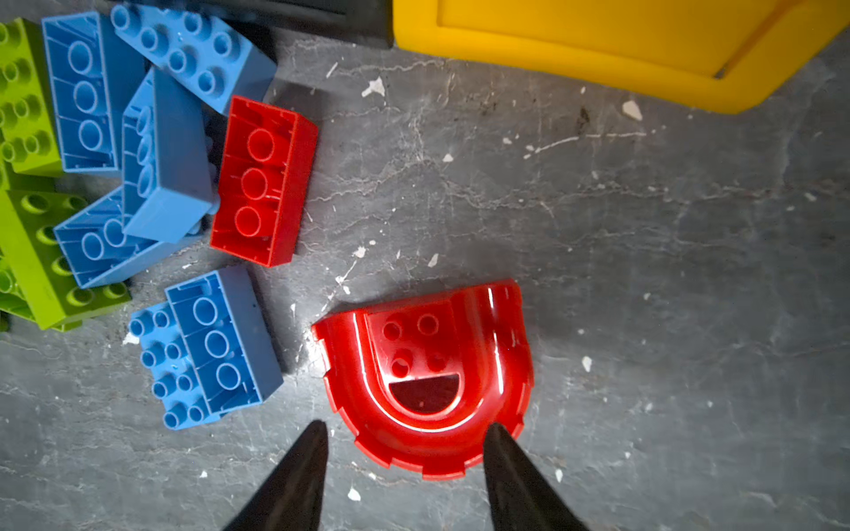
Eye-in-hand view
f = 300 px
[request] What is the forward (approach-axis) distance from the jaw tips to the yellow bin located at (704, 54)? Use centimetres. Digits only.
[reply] 4.2
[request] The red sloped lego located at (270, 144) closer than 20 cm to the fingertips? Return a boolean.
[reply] true
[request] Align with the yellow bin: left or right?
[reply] right
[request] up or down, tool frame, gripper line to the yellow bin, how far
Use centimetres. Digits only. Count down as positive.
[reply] -10.0
